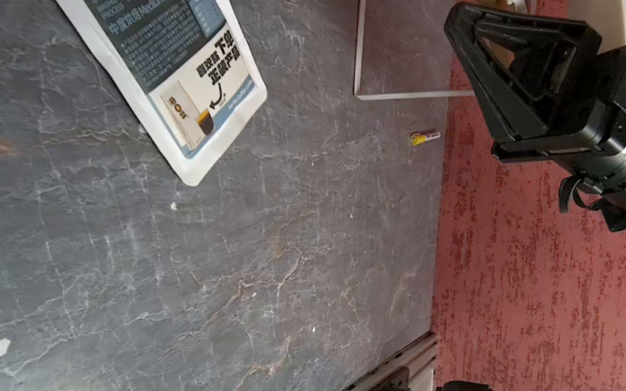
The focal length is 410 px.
What's nearer the camera in this picture, the point at (172,90) or the point at (522,348)? the point at (172,90)
For this image, determine the depth of the point at (189,377). I need it in metres. Estimated at 0.263 m.
Tell me the distance from the camera to the point at (252,252). I need it in metres. It's about 0.313 m away.
dist the point at (625,173) to the point at (252,252), in metres? They're about 0.258 m apart.
depth from camera for the point at (625,173)
I need it in metres. The depth is 0.236 m.
How far do you reckon the point at (522,348) is from the point at (99,55), in metres? Close to 0.791 m.
